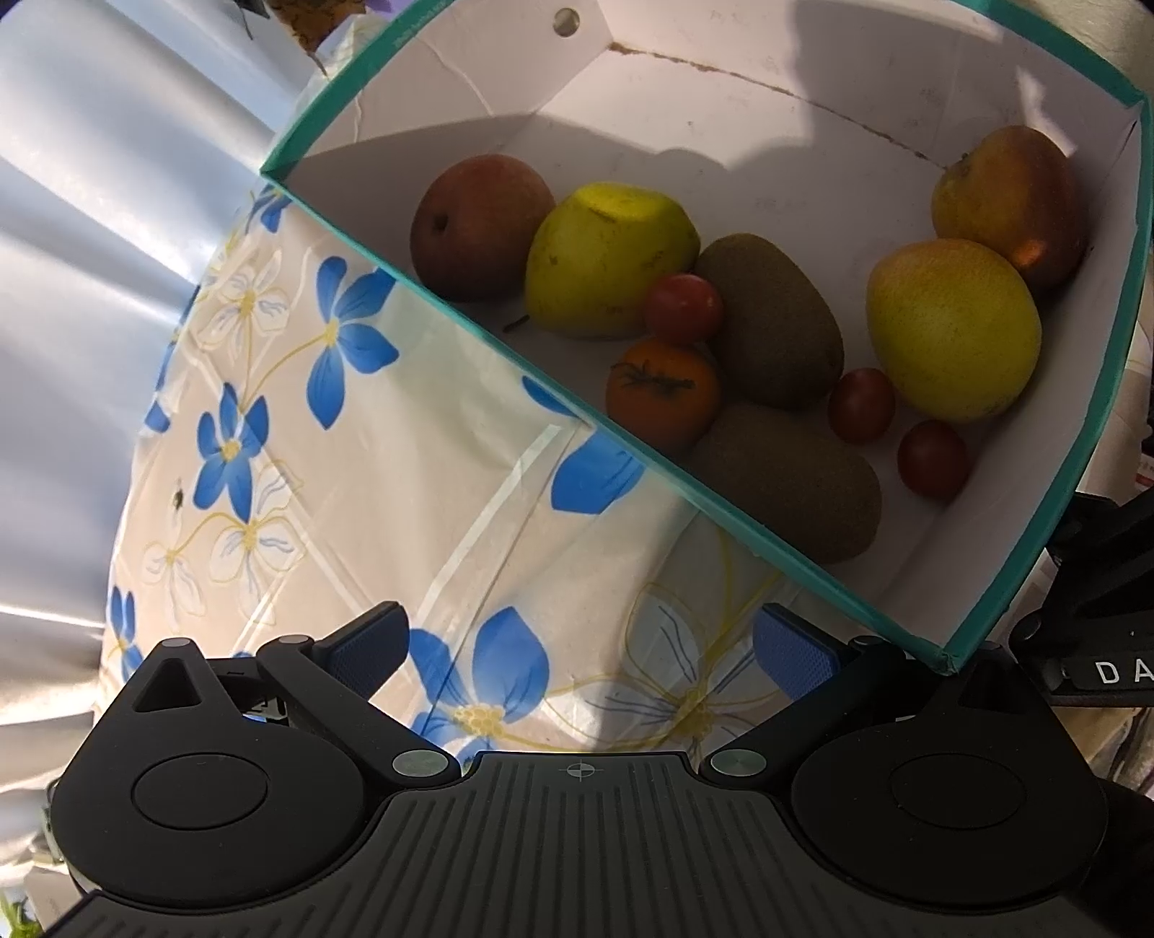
[request] If the photo were mistakenly rotated 180 degrees and then flipped top-to-bottom, which side of centre would the kiwi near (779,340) be on, right or left?
[reply] left
[request] Which side should I shove the box near (807,125) from, right or left, so it slides out of the frame across the more distant side edge?
[reply] right
[request] After a quarter turn to the right, which edge would the red fruit near (931,454) be closer to, the bottom or top?
[reply] bottom
[request] If the robot must leave behind whichever item appears nearer the top of the photo, which of the red fruit near (931,454) or the small red tomato near (683,304) does it take?
[reply] the red fruit
[request] Suppose the image were accidentally flipped top-to-bottom. On which side of centre would the kiwi then be, right or left?
[reply] right
[request] Would turning the camera right swing it toward or away from the box near (807,125)?
[reply] toward
